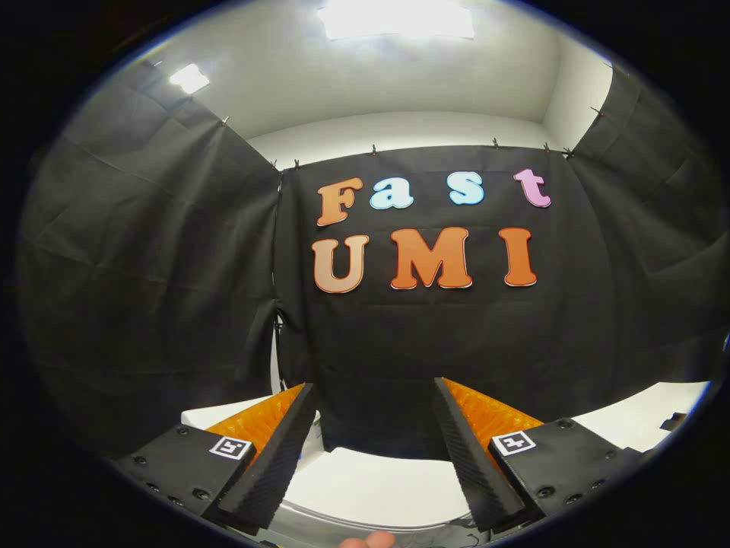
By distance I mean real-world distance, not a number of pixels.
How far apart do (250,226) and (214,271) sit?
424 mm

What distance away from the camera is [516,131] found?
1798 millimetres

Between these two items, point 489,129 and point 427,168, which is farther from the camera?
point 489,129

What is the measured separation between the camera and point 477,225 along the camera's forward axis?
1147 mm

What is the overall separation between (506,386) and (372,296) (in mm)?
853

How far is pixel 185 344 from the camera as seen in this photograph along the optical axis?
0.835m

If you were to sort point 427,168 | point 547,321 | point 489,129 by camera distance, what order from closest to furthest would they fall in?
point 547,321 → point 427,168 → point 489,129

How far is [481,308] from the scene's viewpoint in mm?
1055

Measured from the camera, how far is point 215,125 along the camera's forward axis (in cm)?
99.9

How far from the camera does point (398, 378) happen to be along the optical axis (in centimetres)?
110.5

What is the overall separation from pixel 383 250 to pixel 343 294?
0.335 m

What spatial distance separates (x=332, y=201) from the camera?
4.848 feet

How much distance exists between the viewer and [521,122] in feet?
5.992

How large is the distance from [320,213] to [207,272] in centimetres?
78.1

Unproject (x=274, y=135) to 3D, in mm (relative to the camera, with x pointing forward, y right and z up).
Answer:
(2268, -1028, 1790)

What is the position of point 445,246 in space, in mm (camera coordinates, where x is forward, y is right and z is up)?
(1150, 384, 152)

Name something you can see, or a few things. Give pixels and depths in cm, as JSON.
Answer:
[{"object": "black cloth wall", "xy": [429, 335], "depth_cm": 109.1}]

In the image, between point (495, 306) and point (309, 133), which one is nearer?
point (495, 306)
